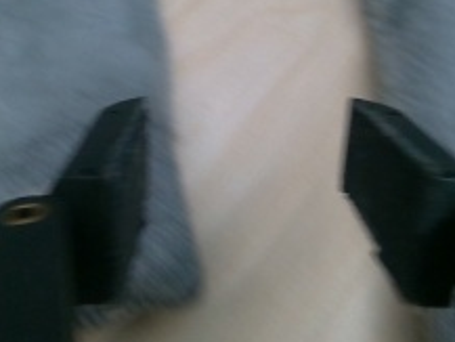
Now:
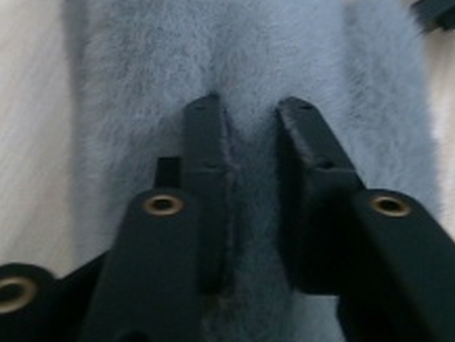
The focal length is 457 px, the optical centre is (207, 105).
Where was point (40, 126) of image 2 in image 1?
[348, 53]
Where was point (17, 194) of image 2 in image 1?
[335, 89]
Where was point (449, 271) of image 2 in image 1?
on the gripper
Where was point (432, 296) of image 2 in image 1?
on the gripper
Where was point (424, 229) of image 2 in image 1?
on the gripper
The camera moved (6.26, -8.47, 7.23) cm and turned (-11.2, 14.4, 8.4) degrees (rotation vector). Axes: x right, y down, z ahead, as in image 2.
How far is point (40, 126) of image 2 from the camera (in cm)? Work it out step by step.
Same point in image 1: (348, 53)
Lens distortion: small
With the camera's turn undone = (348, 53) rotated by (11.2, -14.4, -8.4) degrees = (217, -49)
Parallax in x = 217 − 40 = 177 px
Pixels from centre = 217 − 207 = 10 px
Depth = (focal length × move right − pixels from centre × move ahead) ÷ parallax = (457 × 6.26 − 10 × 7.23) ÷ 177 = (2860.82 − 72.3) ÷ 177 = 2788.52 ÷ 177 = 15.8 cm
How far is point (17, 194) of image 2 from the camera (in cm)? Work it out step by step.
Same point in image 1: (335, 89)
Lens distortion: small
With the camera's turn undone = (335, 89) rotated by (11.2, -14.4, -8.4) degrees = (209, -10)
Parallax in y = -10 − 194 = -204 px
Pixels from centre = -10 − 105 = -115 px
Depth = (focal length × move down − pixels from centre × move ahead) ÷ parallax = (457 × (-8.47) − (-115) × 7.23) ÷ (-204) = (-3870.79 − (-831.45)) ÷ (-204) = -3039.34 ÷ (-204) = 14.9 cm
